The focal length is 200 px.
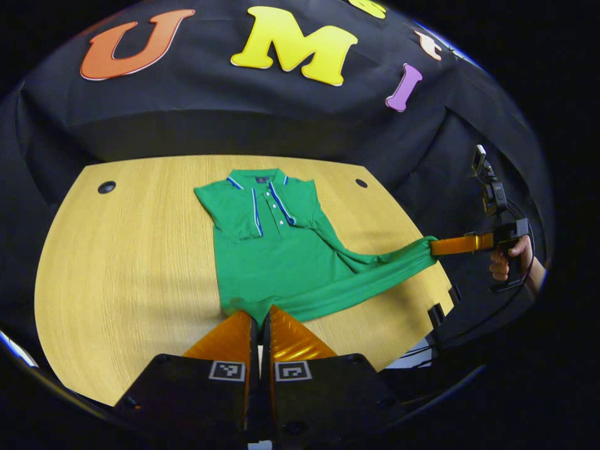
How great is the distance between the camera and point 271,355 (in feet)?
0.255

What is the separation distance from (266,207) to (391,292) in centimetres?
36.8

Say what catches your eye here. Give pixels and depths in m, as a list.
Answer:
- wooden table [129, 262]: 0.244 m
- green polo shirt [279, 250]: 0.377 m
- black cloth wall [241, 113]: 0.462 m

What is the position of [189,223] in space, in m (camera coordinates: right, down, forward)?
(-0.219, -0.004, 0.353)

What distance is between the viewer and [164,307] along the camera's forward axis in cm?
22.3

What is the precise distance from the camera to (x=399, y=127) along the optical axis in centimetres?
70.2

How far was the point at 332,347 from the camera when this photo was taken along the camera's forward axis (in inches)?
10.63

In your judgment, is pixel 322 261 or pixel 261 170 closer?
pixel 322 261

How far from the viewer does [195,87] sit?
340 mm

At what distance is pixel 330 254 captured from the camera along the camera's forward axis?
41.4 centimetres

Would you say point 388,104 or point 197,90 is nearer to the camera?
point 197,90

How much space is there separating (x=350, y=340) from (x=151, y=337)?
0.322 meters

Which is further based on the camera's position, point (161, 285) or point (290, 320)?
point (161, 285)

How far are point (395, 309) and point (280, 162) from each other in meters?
0.594

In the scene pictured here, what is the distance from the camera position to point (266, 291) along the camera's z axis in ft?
1.013

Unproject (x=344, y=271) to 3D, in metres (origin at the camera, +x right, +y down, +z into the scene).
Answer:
(0.094, 0.106, 0.393)

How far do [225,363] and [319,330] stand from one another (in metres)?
0.270

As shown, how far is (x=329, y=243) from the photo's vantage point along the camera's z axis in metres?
0.428
